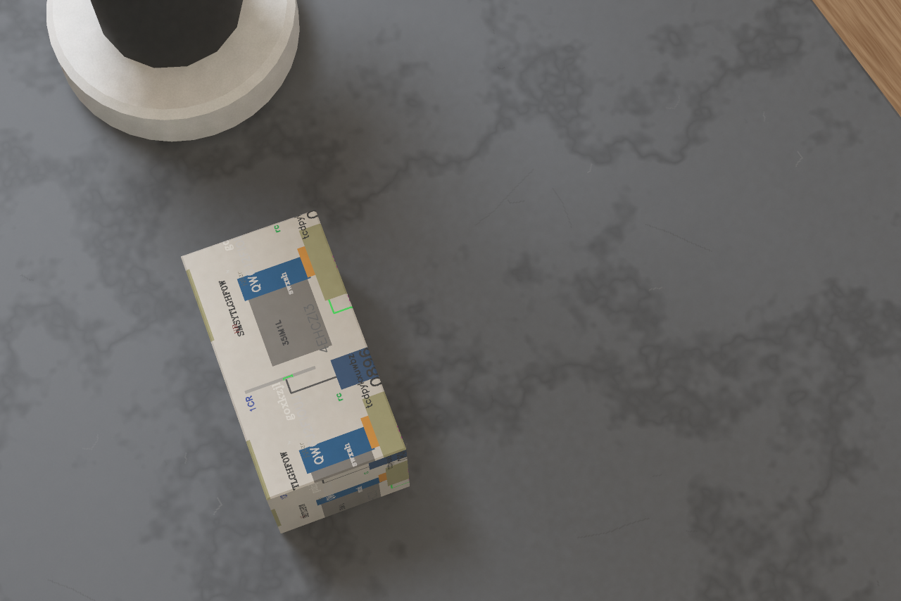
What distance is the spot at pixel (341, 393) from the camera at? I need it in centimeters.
86.2 cm
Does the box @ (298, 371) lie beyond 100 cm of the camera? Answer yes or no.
no
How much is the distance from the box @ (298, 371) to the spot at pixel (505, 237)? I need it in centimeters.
15.3 cm
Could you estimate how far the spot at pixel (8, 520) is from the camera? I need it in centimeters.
92.0 cm
